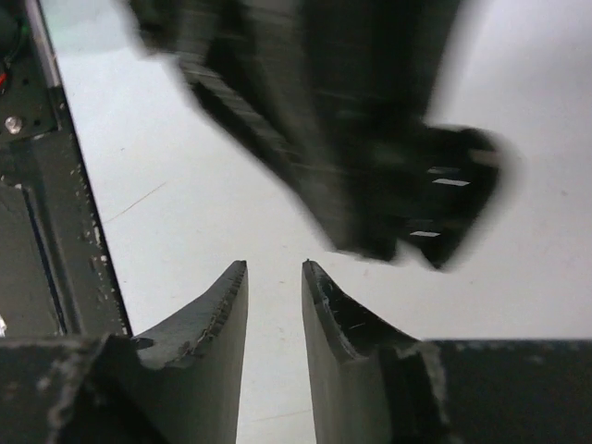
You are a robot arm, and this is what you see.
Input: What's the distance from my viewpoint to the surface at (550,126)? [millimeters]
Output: Approx. 405 millimeters.
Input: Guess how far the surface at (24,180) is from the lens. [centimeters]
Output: Approx. 37.6 centimeters.
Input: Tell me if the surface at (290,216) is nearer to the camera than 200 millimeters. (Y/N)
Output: N.
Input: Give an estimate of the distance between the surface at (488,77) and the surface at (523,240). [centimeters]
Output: Approx. 16.6 centimeters.
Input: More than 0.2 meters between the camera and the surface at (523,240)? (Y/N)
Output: Y.
